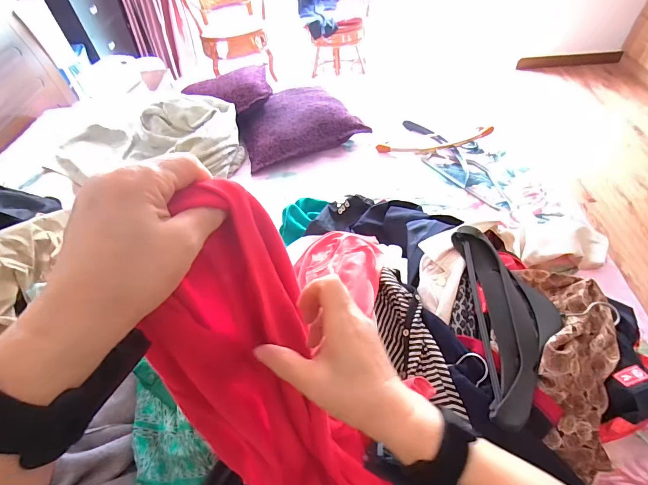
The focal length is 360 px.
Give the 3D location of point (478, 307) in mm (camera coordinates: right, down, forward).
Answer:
(287, 122, 670)

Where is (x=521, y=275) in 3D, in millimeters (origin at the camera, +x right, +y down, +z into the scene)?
(394, 67, 718)

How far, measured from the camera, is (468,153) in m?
1.22

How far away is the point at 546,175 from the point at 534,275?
0.55 meters

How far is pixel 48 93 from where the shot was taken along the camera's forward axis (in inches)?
62.46

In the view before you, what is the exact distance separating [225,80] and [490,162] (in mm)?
1010

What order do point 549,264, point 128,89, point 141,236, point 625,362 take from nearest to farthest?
point 141,236 < point 625,362 < point 549,264 < point 128,89

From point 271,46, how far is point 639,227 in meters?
2.36

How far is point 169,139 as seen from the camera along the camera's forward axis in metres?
1.22

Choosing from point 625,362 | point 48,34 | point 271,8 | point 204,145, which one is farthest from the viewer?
point 271,8

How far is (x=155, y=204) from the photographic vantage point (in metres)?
0.18

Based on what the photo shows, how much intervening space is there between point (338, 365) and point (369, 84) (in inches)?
103.73

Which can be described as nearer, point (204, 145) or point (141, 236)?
point (141, 236)

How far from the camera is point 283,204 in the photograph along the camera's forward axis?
114.1 cm

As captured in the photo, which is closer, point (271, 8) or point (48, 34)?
point (48, 34)

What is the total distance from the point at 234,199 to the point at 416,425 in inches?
7.73

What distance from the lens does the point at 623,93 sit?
215.1cm

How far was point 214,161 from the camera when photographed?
115.0cm

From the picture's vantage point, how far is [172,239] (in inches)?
7.17

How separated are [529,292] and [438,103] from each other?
216.1cm

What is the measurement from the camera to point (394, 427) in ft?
0.82

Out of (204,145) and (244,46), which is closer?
(204,145)

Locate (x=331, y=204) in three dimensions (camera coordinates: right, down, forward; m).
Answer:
(0.020, -0.106, 0.994)
